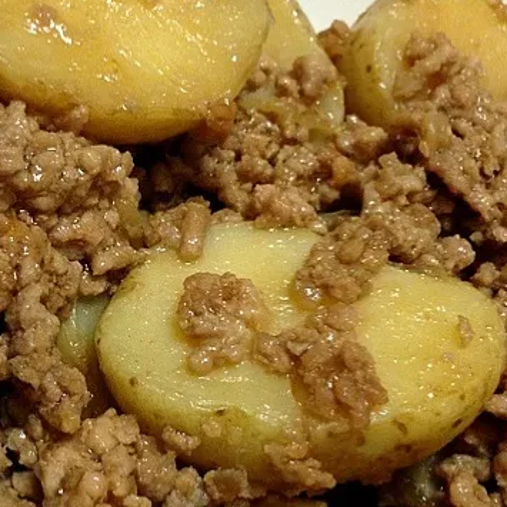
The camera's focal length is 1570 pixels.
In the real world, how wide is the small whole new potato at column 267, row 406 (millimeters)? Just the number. 33
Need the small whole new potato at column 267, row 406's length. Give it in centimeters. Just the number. 5.3
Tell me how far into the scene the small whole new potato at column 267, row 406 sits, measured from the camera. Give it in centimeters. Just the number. 20.2
